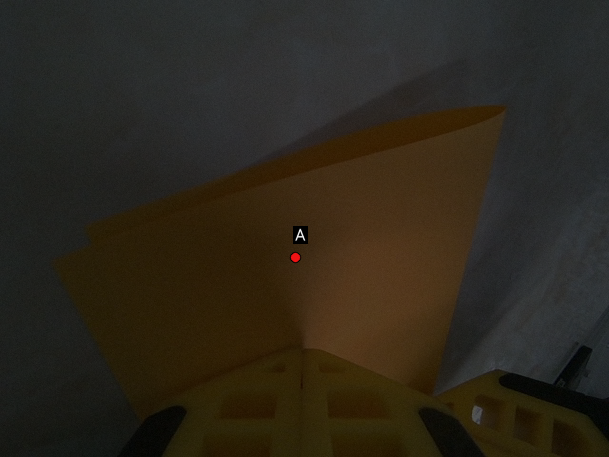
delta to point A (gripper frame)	0.1 inches left, 1.3 inches up and 0.1 inches back
